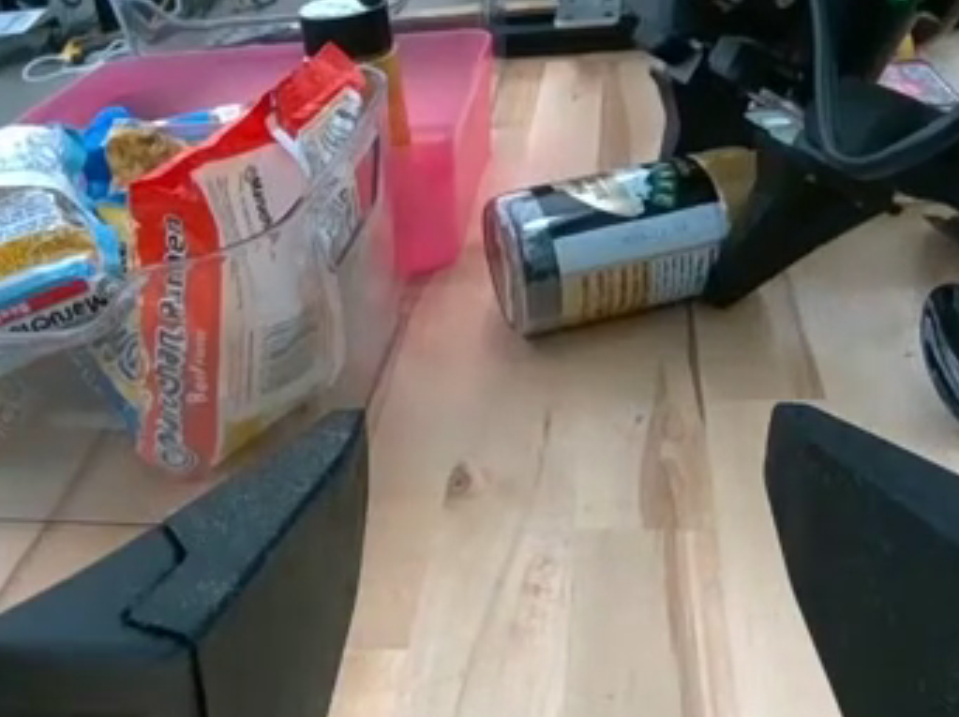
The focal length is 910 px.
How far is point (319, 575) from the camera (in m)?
0.084
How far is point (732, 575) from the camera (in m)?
0.267
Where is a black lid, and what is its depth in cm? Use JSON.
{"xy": [344, 21], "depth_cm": 44.4}
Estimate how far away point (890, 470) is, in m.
0.085
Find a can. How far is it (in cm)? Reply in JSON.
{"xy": [606, 237], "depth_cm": 36.8}
